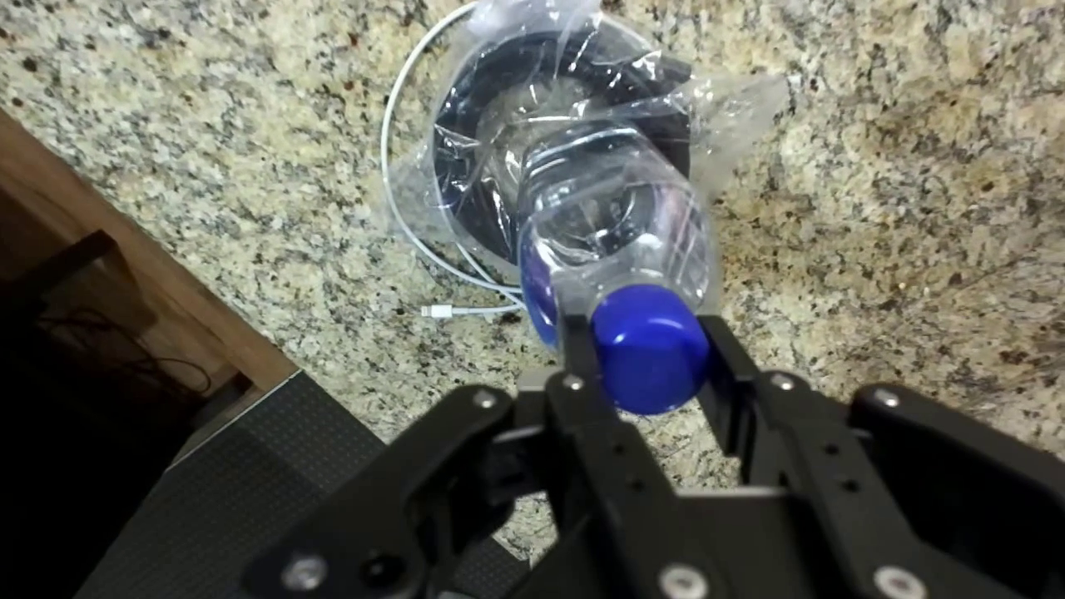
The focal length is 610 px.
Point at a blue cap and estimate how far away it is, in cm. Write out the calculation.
Location: (652, 346)
Endpoints: (641, 284), (664, 411)
Size in pixels = √((664 − 641)² + (411 − 284)²) = 129 px
True size ≈ 3.5 cm
Depth = focal length × true size ÷ size in pixels = 610 × 3.5 ÷ 129 = 16.6 cm
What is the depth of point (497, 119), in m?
0.287
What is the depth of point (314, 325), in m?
0.364
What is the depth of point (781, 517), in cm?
9.2
